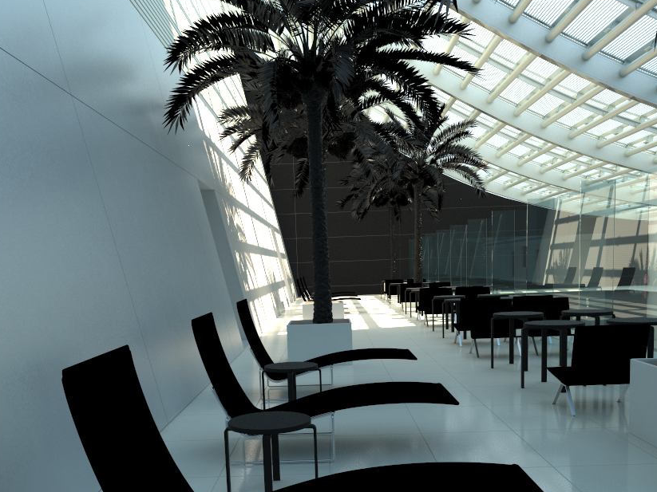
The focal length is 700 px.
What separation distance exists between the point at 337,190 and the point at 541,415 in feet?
97.3

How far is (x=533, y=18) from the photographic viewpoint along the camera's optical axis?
57.0 feet

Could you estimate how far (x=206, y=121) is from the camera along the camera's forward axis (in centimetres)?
1701

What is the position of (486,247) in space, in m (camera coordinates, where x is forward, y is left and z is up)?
(19.12, -4.28, -0.07)

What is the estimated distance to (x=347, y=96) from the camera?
1137 cm

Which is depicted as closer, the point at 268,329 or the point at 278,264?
the point at 268,329

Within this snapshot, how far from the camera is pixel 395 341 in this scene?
13.6 meters

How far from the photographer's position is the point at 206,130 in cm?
1653

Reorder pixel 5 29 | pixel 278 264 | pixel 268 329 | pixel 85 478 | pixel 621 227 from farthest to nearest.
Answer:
pixel 278 264, pixel 268 329, pixel 621 227, pixel 5 29, pixel 85 478

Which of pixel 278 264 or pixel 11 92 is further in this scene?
pixel 278 264

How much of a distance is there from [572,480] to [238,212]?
14.7m

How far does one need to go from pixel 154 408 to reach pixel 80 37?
4.07m

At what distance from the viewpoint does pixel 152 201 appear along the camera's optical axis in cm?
899

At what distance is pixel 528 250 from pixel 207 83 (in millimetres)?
6566

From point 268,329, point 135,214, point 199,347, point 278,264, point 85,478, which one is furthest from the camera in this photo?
point 278,264

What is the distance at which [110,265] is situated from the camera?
6480mm

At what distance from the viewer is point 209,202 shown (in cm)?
1508

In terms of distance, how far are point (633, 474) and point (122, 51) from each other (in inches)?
322

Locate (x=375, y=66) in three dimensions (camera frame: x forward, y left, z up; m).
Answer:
(11.09, -0.71, 2.66)

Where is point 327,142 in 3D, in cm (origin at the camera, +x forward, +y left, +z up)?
(1699, 2, 239)

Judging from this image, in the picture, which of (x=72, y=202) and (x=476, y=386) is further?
(x=476, y=386)

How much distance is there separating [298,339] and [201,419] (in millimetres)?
3730

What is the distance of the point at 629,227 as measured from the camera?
33.1 ft
